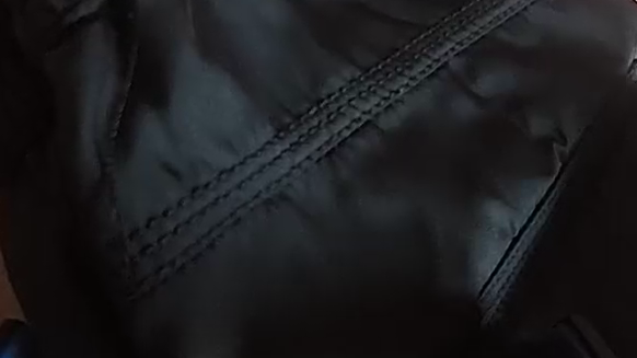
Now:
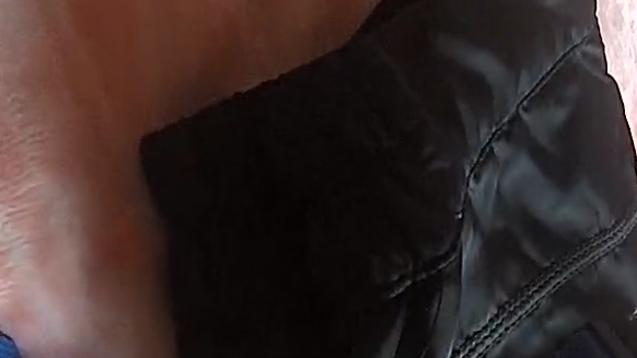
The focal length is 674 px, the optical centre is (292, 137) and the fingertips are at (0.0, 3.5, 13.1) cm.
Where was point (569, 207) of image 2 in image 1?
out of view
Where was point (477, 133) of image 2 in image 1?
out of view
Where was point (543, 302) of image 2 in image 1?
[450, 61]
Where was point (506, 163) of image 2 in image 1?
out of view
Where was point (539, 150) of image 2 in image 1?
out of view
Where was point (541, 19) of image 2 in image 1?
out of view
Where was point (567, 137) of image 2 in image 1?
out of view
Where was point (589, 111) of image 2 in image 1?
out of view
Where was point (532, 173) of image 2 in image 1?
out of view
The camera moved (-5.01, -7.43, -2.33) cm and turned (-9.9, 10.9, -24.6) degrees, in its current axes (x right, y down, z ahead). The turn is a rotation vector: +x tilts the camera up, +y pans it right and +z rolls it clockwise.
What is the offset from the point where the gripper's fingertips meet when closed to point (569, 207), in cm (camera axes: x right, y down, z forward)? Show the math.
Match in image 1: out of view, so can't triangulate
Depth by eye ≈ 17.3 cm
Right of the camera ≈ 7.6 cm
Down from the camera ≈ 1.9 cm
From the fingertips = (right, down, depth) - fingertips = (7.6, 1.9, 17.3) - (0.0, 3.5, 13.1) = (7.6, -1.6, 4.2) cm
Between the fingers? no
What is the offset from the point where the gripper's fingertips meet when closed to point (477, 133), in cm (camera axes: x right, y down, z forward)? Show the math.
Match in image 1: out of view, so can't triangulate
Depth by eye ≈ 13.7 cm
Right of the camera = (x - centre x) × depth / focal length = (477 - 292) × 13.7 / 674 = 3.8 cm
Down from the camera = (y - centre y) × depth / focal length = (133 - 137) × 13.7 / 674 = -0.1 cm
From the fingertips = (right, down, depth) - fingertips = (3.8, -0.1, 13.7) - (0.0, 3.5, 13.1) = (3.8, -3.6, 0.6) cm
Between the fingers? no
